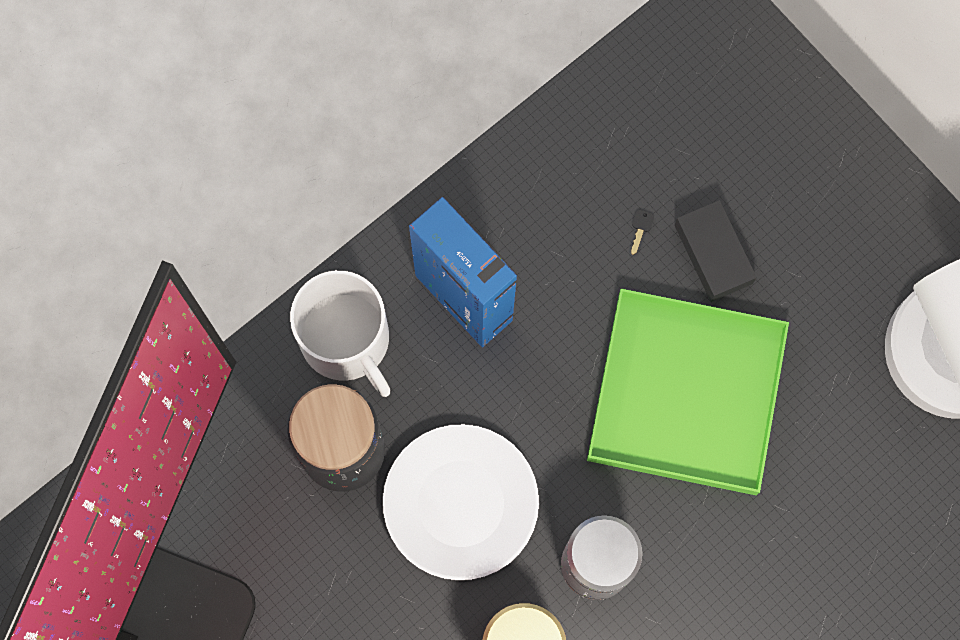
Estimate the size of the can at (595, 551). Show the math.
Physical size: about 6.5 cm
Edge pixels: (574, 530), (627, 583)
Apparent size = sqrt((627 - 574)^2 + (583 - 530)^2) = 75 px
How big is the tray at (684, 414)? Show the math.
Physical size: about 16.9 cm
Edge pixels: (672, 477), (706, 306)
Apparent size = sqrt((706 - 672)^2 + (477 - 306)^2) = 174 px
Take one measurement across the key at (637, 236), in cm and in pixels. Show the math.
Physical size: about 4.4 cm
Edge pixels: (632, 253), (646, 212)
Apparent size = sqrt((646 - 632)^2 + (253 - 212)^2) = 43 px
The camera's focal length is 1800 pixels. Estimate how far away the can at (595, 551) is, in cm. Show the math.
Distance = focal length * physical size / apparent size = 1800 * 6.5 / 75 = 156.0 cm
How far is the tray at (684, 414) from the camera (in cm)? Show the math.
Distance = focal length * physical size / apparent size = 1800 * 16.9 / 174 = 174.8 cm
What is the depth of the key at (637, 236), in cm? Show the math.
Distance = focal length * physical size / apparent size = 1800 * 4.4 / 43 = 184.2 cm
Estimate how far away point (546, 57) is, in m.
2.764
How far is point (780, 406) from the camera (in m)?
1.729
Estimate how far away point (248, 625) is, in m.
1.675
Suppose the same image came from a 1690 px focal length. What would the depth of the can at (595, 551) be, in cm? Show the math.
Distance = focal length * physical size / apparent size = 1690 * 6.5 / 75 = 146.5 cm
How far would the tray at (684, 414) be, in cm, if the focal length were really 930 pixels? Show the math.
Distance = focal length * physical size / apparent size = 930 * 16.9 / 174 = 90.3 cm
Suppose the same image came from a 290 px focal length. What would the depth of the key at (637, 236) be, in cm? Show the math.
Distance = focal length * physical size / apparent size = 290 * 4.4 / 43 = 29.7 cm
